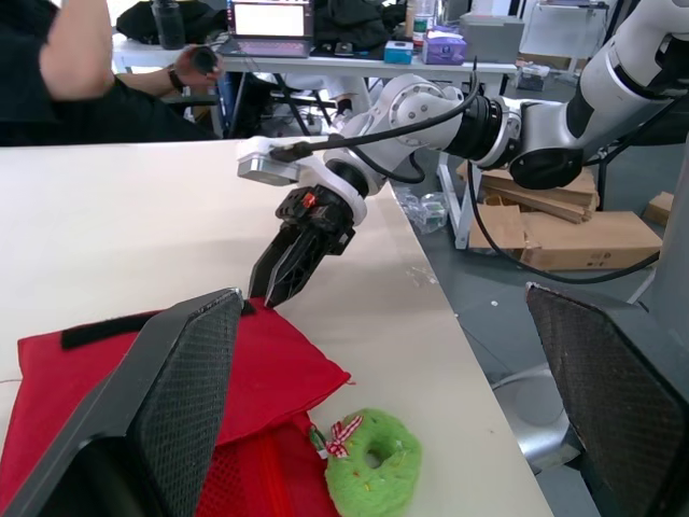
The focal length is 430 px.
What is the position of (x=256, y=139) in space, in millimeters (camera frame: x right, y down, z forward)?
(-68, -91, 319)

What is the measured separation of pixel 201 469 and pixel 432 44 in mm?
1260

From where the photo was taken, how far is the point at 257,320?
301mm

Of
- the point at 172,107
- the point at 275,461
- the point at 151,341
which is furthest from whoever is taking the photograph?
the point at 172,107

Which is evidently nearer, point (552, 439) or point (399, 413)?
point (399, 413)

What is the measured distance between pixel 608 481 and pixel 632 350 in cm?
2.5

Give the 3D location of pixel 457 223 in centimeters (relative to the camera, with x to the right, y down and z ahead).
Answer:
(41.7, -13.9, 160.8)

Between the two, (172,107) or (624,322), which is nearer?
(624,322)

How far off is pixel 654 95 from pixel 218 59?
93.2 centimetres

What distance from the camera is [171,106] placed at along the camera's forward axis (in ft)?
3.434

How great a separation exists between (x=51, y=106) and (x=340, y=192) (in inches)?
28.91

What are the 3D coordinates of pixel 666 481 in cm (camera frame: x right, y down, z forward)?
(4.6, 3.2, 6.1)

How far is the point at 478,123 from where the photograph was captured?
14.86 inches

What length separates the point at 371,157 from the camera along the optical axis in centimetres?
36.4

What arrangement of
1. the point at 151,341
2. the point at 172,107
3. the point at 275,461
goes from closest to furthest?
the point at 151,341, the point at 275,461, the point at 172,107

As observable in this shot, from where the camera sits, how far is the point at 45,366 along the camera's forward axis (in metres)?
0.272

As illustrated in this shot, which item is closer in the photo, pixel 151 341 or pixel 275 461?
pixel 151 341

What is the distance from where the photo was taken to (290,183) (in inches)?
13.42

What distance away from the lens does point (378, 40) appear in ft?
4.158

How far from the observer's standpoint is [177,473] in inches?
2.61

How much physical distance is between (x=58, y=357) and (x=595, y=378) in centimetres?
31.5

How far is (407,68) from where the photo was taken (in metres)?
1.163

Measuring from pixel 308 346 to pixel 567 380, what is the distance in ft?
0.694
